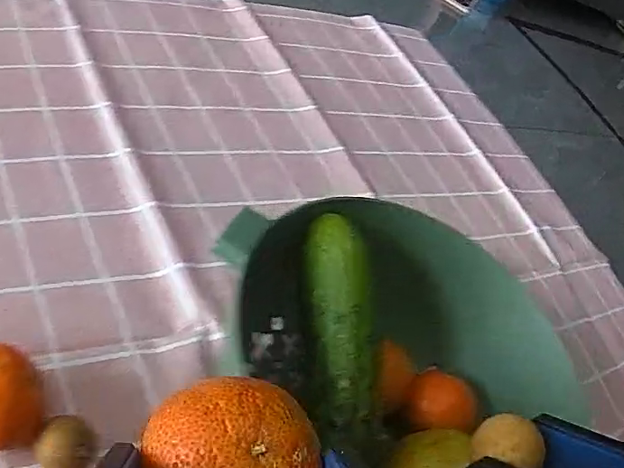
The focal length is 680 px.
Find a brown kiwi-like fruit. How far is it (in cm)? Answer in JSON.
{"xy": [66, 444], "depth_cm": 26.5}
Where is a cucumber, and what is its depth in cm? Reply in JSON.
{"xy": [339, 319], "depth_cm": 30.4}
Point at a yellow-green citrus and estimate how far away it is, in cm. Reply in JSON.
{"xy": [430, 458], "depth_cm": 29.1}
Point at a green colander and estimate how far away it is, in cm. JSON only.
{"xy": [523, 319], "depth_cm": 35.0}
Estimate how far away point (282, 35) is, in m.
0.582
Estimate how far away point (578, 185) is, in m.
1.618
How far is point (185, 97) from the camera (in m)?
0.472
